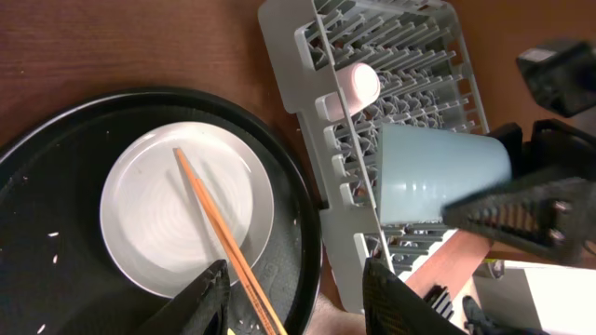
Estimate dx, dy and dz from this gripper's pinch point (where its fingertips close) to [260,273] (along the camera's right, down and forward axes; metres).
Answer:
(-0.047, 0.098, 0.283)

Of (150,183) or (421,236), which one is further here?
(421,236)

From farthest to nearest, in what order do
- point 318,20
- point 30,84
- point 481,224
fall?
point 318,20 → point 30,84 → point 481,224

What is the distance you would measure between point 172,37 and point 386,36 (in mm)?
413

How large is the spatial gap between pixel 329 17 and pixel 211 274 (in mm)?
423

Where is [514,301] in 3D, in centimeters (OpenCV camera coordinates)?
(151.4, 93.4, 209.8)

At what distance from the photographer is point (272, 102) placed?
0.439 m

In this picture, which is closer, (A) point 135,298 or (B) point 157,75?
(A) point 135,298

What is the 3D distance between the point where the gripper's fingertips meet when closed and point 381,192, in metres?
0.117

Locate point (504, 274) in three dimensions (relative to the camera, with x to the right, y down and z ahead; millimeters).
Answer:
(1454, 757, 2116)

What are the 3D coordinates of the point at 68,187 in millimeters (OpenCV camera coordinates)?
(-209, 18, 271)

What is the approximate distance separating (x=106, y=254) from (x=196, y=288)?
26.5cm

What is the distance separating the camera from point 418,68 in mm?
697

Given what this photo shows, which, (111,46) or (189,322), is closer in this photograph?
(189,322)

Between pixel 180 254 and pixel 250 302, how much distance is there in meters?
0.107

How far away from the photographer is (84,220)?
275mm

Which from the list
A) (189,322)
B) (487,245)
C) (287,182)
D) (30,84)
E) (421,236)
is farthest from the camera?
(487,245)

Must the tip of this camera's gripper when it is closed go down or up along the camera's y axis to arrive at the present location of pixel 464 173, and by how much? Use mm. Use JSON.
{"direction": "up", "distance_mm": 30}

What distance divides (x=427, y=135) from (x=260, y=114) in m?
0.262

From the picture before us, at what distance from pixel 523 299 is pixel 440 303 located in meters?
2.029

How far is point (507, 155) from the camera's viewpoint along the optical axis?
0.205 metres

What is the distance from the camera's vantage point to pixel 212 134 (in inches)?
13.87

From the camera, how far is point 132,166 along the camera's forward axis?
11.92 inches

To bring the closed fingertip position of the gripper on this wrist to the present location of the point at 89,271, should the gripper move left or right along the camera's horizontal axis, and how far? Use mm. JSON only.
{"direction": "left", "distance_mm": 188}

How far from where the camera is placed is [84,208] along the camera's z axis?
276mm

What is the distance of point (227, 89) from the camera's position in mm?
397

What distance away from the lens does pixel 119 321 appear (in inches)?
10.99
